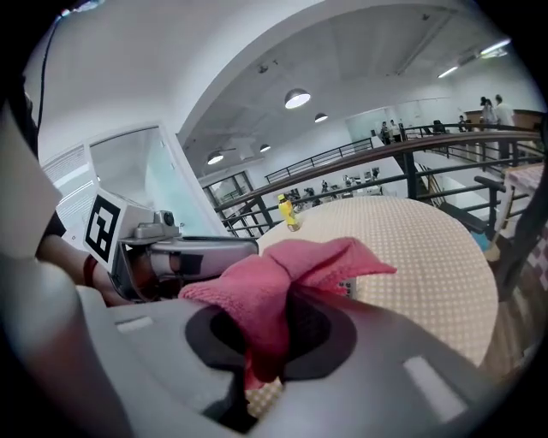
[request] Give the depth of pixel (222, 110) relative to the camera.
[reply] Estimated at 13.5 ft.
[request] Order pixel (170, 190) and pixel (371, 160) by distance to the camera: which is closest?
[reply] Pixel (371, 160), by the look of it.
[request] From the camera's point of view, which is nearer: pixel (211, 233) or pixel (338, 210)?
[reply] Pixel (338, 210) is closer.
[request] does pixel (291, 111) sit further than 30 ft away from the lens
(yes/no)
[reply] No
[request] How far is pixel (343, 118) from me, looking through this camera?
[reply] It's roughly 19.1 ft from the lens.
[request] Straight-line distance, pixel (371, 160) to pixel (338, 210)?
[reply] That's roughly 1.8 ft.
